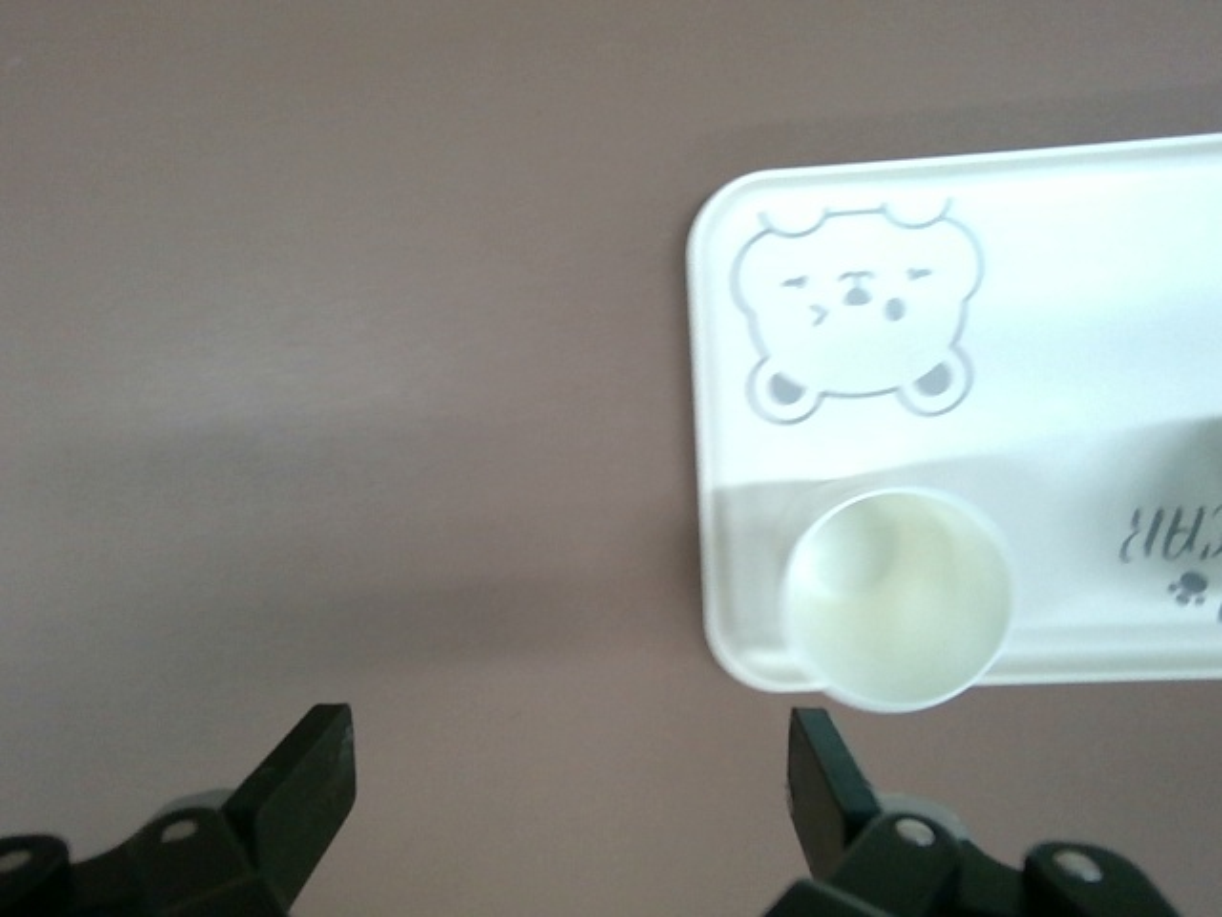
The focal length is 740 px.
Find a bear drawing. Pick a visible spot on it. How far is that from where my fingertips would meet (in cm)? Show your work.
Where the fingertips would meet: at (570, 746), depth ≈ 16.4 cm
Bear drawing: at (854, 297), depth ≈ 31.1 cm
Forward = object depth − fingertip depth = 31.1 − 16.4 = 14.7 cm
Right of the fingertips ≈ 11.0 cm
Down from the fingertips ≈ -13.4 cm
Distance = √(forward² + right² + down²) = √(14.7² + 11.0² + (-13.4)²) = 22.7 cm
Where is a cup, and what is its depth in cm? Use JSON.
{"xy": [898, 587], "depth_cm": 32.6}
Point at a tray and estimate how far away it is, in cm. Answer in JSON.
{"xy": [990, 329], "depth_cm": 30.9}
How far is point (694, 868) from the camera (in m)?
0.355
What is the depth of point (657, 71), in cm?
30.8
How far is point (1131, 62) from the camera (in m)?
0.294
